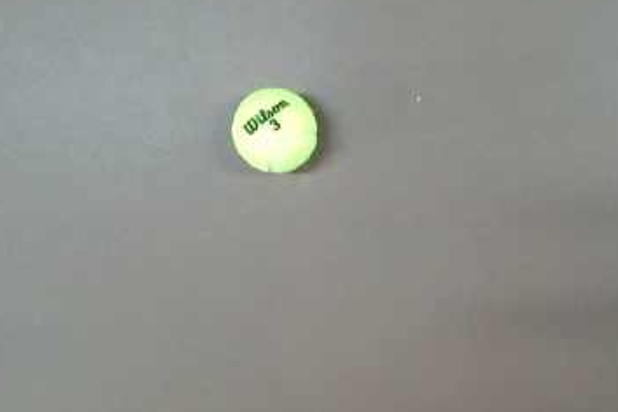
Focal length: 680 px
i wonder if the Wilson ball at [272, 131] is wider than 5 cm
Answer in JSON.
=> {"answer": true}
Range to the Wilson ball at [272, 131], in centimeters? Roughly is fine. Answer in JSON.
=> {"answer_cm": 52}
